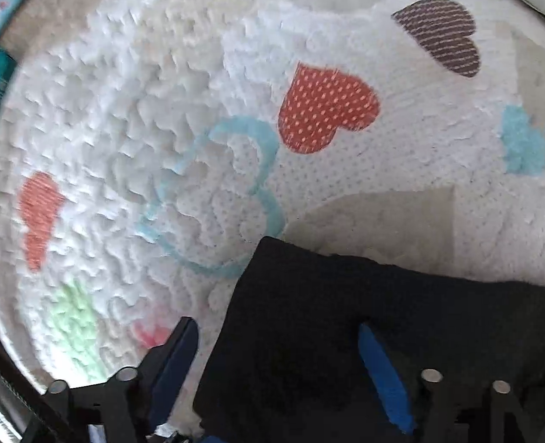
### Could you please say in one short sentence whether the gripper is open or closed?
The gripper is open, with its fingers apart.

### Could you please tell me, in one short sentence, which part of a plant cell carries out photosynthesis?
Photosynthesis takes place in the chloroplasts.

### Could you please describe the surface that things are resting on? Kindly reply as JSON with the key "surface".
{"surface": "a white, quilted-looking fabric with a colorful heart pattern"}

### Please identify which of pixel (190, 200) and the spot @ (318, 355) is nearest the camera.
The spot @ (318, 355)

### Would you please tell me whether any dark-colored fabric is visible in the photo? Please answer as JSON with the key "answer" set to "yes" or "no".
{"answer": "yes"}

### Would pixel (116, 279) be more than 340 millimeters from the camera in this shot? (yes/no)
No

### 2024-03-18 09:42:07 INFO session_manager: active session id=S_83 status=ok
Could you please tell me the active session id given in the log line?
S_83

